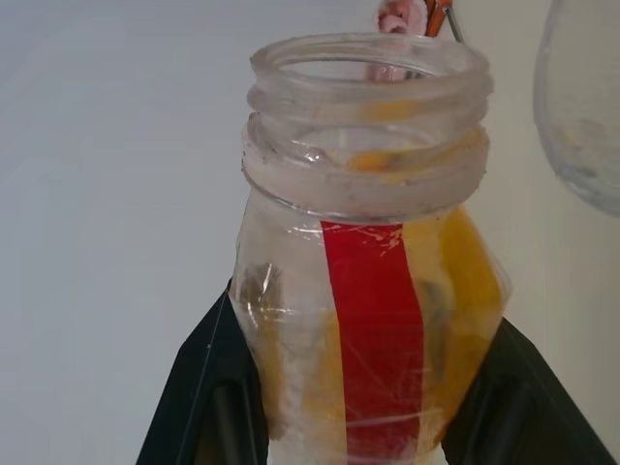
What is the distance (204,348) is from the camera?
0.212 ft

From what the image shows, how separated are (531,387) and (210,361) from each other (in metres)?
0.051

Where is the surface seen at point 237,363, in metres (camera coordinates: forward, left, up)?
(0.061, 0.011, -0.020)

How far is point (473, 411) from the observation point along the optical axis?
0.065 meters

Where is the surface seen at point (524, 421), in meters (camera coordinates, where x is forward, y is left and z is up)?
(0.063, -0.036, -0.031)

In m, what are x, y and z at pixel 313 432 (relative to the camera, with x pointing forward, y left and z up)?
(0.066, -0.001, -0.034)

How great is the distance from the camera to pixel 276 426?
0.069 meters

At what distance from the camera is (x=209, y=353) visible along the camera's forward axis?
6.3 centimetres

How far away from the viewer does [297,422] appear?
0.217 ft

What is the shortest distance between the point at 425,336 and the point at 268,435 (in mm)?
36

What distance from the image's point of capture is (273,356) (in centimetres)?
6.2

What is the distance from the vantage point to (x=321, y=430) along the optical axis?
0.214ft

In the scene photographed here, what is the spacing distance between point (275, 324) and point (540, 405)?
0.044 m

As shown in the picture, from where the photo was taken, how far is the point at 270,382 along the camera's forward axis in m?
0.064

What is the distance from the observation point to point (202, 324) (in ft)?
0.245

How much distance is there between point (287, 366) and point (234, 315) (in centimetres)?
1.3
